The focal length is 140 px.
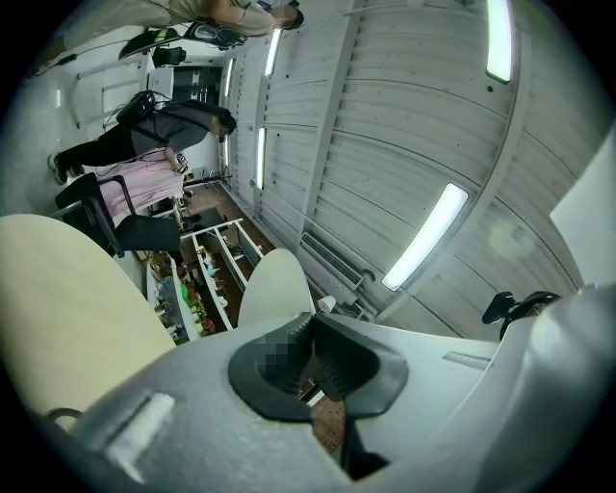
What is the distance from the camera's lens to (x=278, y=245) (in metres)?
3.342

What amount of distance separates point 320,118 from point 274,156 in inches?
62.42

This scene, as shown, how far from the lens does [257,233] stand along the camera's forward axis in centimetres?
362.7

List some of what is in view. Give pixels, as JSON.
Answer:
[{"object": "shade", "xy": [273, 288]}]

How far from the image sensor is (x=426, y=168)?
1152 mm

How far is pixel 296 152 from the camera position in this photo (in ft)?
7.790

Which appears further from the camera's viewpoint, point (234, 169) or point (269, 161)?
point (234, 169)

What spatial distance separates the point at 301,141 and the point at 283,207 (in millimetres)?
1476

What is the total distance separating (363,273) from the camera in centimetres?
170.0

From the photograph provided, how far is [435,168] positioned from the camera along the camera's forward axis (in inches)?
42.98

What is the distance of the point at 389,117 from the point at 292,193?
6.825ft

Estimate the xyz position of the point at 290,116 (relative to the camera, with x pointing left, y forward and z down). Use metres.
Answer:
(0.347, 2.184, -2.333)

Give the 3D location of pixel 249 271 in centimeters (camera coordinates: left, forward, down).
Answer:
(114.5, 266.8, 55.1)

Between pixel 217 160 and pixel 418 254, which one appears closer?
pixel 418 254

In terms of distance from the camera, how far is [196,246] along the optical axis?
205.9cm

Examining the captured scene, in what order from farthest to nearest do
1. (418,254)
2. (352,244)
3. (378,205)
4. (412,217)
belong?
(352,244) → (378,205) → (412,217) → (418,254)

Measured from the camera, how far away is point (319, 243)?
2424 millimetres

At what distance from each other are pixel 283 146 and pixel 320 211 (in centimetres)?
156.4
